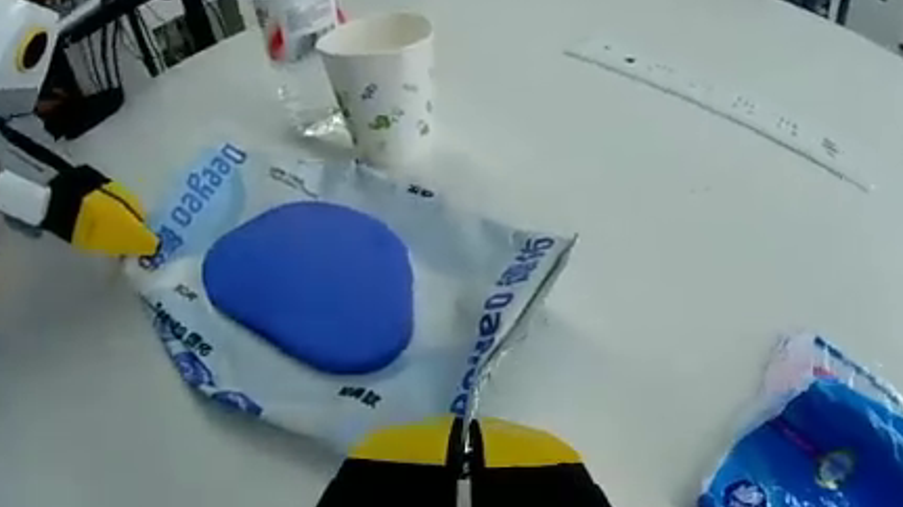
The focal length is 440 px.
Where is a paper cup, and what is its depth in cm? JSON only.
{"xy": [378, 57], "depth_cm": 21.8}
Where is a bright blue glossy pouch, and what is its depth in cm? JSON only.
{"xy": [786, 476], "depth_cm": 11.0}
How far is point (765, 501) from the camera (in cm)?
10.7
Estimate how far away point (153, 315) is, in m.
0.190
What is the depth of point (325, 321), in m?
0.160
